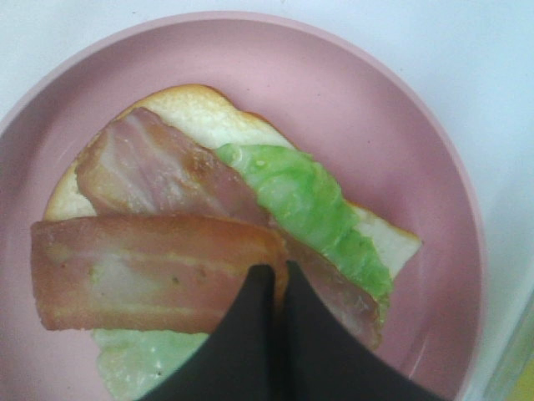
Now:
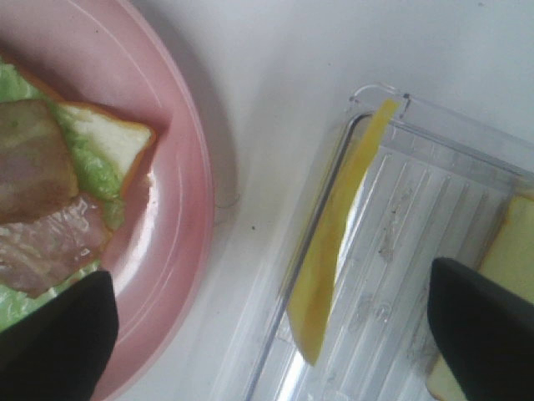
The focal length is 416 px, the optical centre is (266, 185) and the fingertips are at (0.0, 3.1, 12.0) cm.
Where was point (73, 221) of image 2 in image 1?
[349, 321]
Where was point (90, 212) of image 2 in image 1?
[366, 314]
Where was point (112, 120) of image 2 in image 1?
[390, 226]
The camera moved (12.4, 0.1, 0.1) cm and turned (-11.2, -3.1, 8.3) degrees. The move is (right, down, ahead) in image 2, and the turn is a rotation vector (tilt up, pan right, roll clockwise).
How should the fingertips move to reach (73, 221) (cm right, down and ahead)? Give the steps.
Same point in image 1: (349, 321)
Lens distortion: small
With the camera's turn undone = (349, 321) rotated by (11.2, 3.1, -8.3) degrees = (381, 222)
Disparity in x = 381 - 73 = 308 px
Pixels from centre = 381 - 266 = 115 px
Depth = (focal length * move right - pixels from centre * move ahead) / disparity = (416 * 12.4 - 115 * 0.1) / 308 = (5158.4 - 11.5) / 308 = 5146.9 / 308 = 16.7 cm
Right of the camera = (x - centre x) * depth / focal length = (73 - 266) * 16.7 / 416 = -7.7 cm
Down from the camera = (y - centre y) * depth / focal length = (221 - 185) * 16.7 / 416 = 1.4 cm
From the fingertips = (right, down, depth) - fingertips = (-7.7, 1.4, 16.7) - (0.0, 3.1, 12.0) = (-7.7, -1.7, 4.7) cm
Would closing now pinch that exact spot? no
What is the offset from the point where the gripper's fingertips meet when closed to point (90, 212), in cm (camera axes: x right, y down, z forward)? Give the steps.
Same point in image 1: (366, 314)
Lens distortion: small
With the camera's turn undone = (366, 314) rotated by (11.2, 3.1, -8.3) degrees = (397, 214)
Disparity in x = 397 - 90 = 307 px
Pixels from centre = 397 - 266 = 131 px
Depth = (focal length * move right - pixels from centre * move ahead) / disparity = (416 * 12.4 - 131 * 0.1) / 307 = (5158.4 - 13.1) / 307 = 5145.3 / 307 = 16.8 cm
Right of the camera = (x - centre x) * depth / focal length = (90 - 266) * 16.8 / 416 = -7.1 cm
Down from the camera = (y - centre y) * depth / focal length = (212 - 185) * 16.8 / 416 = 1.1 cm
From the fingertips = (right, down, depth) - fingertips = (-7.1, 1.1, 16.8) - (0.0, 3.1, 12.0) = (-7.1, -2.0, 4.8) cm
Would closing now pinch that exact spot? no
